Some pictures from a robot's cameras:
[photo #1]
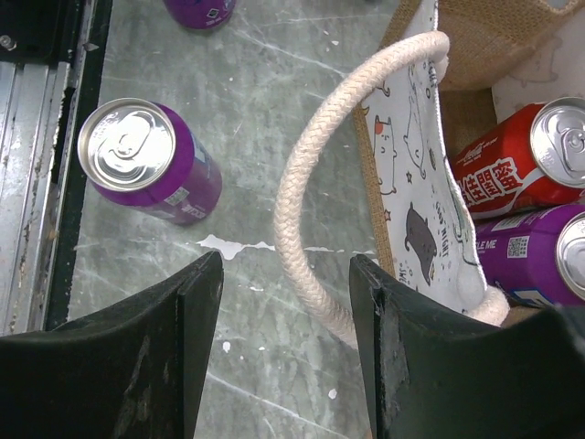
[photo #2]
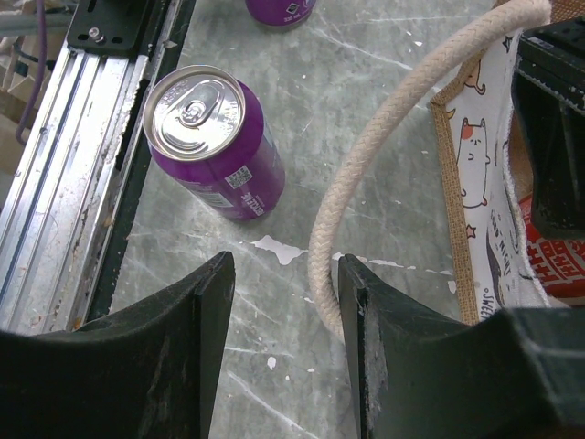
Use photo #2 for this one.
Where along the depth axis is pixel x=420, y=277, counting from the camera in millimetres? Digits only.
262
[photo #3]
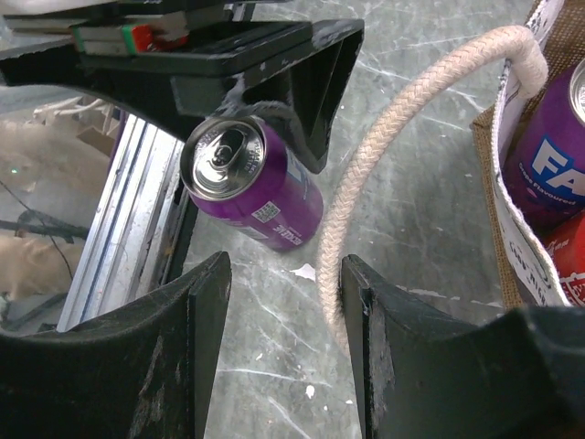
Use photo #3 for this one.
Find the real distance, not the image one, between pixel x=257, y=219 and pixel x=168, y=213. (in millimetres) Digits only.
164
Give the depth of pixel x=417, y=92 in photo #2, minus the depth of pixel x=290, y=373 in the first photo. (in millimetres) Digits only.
-167
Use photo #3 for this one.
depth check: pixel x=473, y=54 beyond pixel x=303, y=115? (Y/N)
N
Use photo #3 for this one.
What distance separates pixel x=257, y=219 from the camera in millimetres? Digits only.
212
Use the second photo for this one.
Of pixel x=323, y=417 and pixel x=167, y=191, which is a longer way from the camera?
pixel x=167, y=191
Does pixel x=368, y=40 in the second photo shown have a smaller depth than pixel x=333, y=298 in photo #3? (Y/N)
N
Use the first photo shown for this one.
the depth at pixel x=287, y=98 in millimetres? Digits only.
324
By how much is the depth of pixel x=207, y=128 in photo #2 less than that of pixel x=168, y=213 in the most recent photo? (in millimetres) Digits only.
162
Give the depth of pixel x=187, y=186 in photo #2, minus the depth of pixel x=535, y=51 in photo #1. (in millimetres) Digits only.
-54
